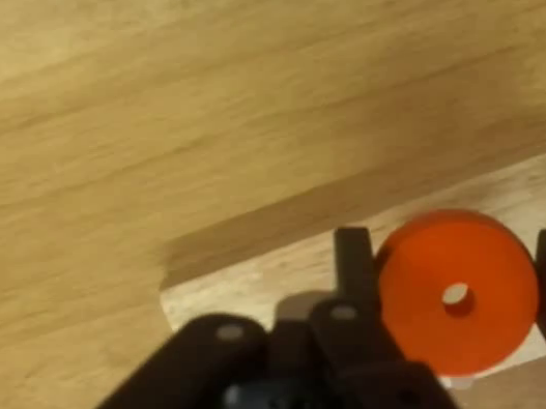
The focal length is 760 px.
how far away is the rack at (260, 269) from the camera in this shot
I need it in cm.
Its depth is about 19.9 cm.
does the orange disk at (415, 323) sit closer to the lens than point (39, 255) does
yes
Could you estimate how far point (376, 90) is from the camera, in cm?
Depth: 19.7 cm.
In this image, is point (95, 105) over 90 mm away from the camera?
yes
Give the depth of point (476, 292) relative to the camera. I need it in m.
0.160 m from the camera.
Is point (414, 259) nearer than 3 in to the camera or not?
no
